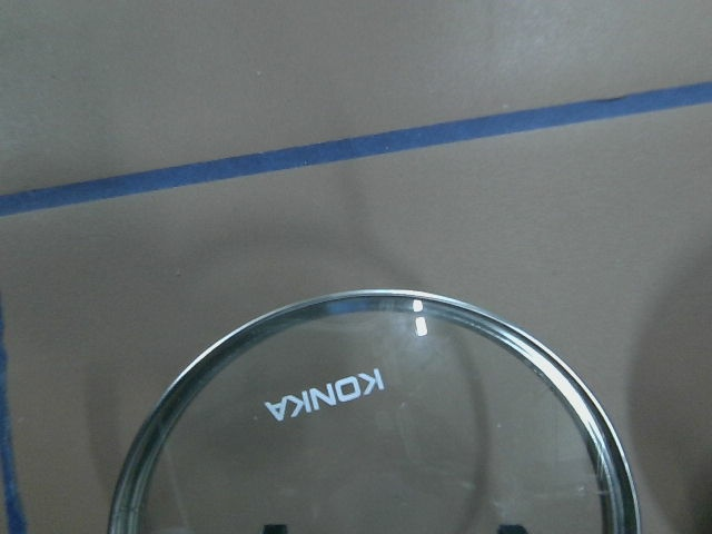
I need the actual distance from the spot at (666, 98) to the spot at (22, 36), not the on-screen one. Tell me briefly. Roughly 312 mm in a straight line.
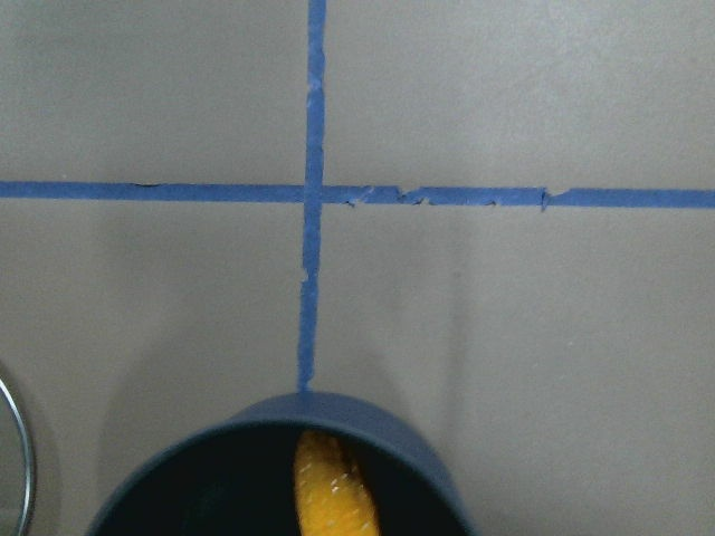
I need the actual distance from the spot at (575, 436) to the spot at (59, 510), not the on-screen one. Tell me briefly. Roughly 290 mm in a straight line.
